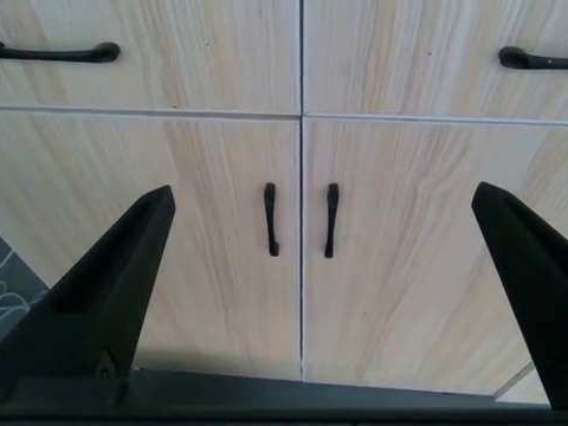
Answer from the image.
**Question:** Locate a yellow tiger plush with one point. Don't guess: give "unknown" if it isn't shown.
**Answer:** unknown

**Question:** What's the distance to the cabinet doors @ (299, 309) from the camera position? Reply in plain English. Don't guess: give "unknown" if it isn't shown.
**Answer:** Depth: 688 mm.

